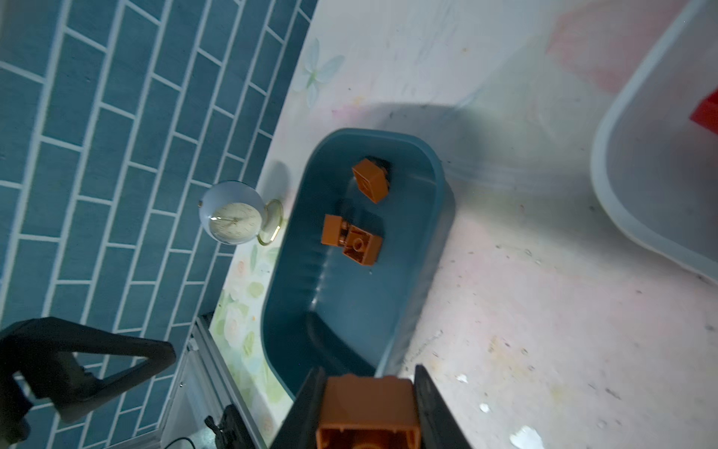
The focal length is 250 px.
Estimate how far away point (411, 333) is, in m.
0.24
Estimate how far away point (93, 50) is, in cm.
31.4
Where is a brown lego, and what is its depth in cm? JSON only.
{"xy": [367, 415], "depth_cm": 7.3}
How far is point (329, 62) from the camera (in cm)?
38.5
